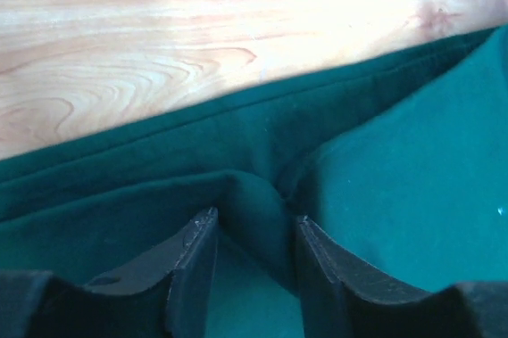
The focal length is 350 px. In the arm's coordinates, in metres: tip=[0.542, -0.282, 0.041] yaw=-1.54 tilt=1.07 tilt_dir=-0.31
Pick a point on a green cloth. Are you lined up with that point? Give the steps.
Green cloth: at (404, 150)
Where the gripper would land if lowered straight down: (252, 219)
Error right in the image ≈ 0.101 m
Error up in the image ≈ 0.042 m
Image right, in the arm's axes = (cos(yaw), sin(yaw)) = (cos(-1.54), sin(-1.54)) = (0.031, -1.000)
Image up, in the arm's axes = (-sin(yaw), cos(yaw)) = (1.000, 0.031)
Move = error right × image right + error up × image up = 0.101 × (0.031, -1.000) + 0.042 × (1.000, 0.031) = (0.045, -0.100) m
New position = tip + move = (0.542, -0.282) + (0.045, -0.100) = (0.587, -0.382) m
Distance to move = √(0.045² + (-0.100)²) = 0.110 m
Lined up (within 0.02 m)? 0.110 ≥ 0.02, so no
